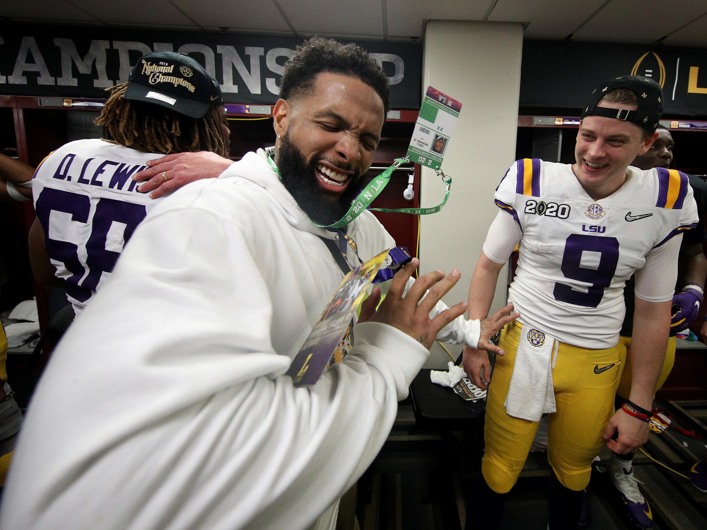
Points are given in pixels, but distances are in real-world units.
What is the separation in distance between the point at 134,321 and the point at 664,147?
2.52 metres

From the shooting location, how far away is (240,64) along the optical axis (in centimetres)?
262

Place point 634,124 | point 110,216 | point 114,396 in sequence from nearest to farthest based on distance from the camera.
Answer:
point 114,396 → point 110,216 → point 634,124

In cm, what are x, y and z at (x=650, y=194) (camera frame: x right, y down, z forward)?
(104, -25, 114)

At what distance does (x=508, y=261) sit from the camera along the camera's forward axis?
278 centimetres

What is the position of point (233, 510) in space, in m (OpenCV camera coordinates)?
(-0.13, 0.26, 0.37)

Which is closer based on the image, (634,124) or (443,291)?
(443,291)

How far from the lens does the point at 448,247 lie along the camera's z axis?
2.65 m

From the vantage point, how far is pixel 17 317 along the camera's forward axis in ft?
9.53

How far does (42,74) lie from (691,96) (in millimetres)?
4963

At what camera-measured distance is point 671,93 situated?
261 centimetres

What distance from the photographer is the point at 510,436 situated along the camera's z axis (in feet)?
4.10

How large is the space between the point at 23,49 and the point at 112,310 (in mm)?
3442

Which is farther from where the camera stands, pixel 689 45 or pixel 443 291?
pixel 689 45

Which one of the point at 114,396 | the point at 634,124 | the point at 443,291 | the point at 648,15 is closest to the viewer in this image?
the point at 114,396

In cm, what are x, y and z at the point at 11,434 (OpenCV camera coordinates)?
(-154, 77, 161)

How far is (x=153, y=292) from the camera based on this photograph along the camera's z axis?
1.23 ft

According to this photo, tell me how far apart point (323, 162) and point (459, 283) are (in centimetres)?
214

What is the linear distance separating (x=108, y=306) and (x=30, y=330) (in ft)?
11.3

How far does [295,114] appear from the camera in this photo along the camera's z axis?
79cm

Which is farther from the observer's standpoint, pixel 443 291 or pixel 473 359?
pixel 473 359

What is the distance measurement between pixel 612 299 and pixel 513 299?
35cm

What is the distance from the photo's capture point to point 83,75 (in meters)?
2.59
